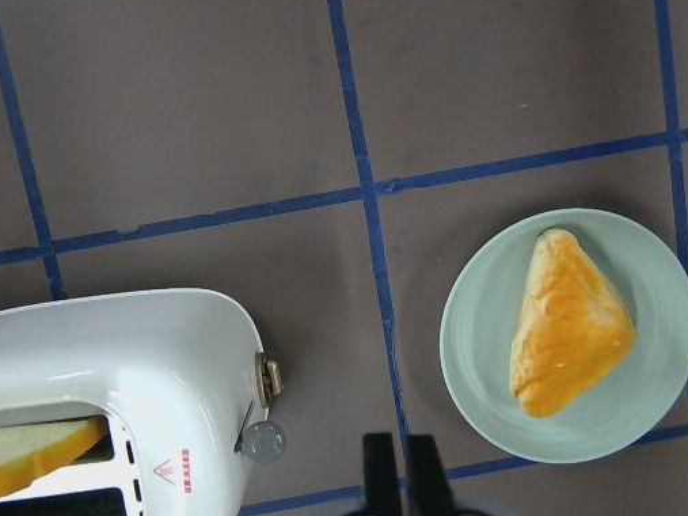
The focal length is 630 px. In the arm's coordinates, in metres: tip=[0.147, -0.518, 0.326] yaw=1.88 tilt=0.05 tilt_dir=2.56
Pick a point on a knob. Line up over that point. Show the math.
Knob: pixel (265, 439)
Where the gripper would land: (352, 286)
Offset right in the picture ≈ -0.055 m
Offset up in the picture ≈ -0.065 m
Picture right, in the arm's axes = (cos(yaw), sin(yaw)) = (cos(1.88), sin(1.88)) = (-0.304, 0.953)
Picture up, in the arm's axes = (-sin(yaw), cos(yaw)) = (-0.953, -0.304)
Move = offset right * picture right + offset up * picture up = -0.055 * (-0.304, 0.953) + (-0.065) * (-0.953, -0.304) = (0.079, -0.033) m
Goal = tip + move = (0.147, -0.518) + (0.079, -0.033) = (0.226, -0.551) m
Length of the move = sqrt(0.079^2 + (-0.033)^2) = 0.086 m
Lined up to begin with (within 0.02 m)? 0.086 >= 0.02, so no
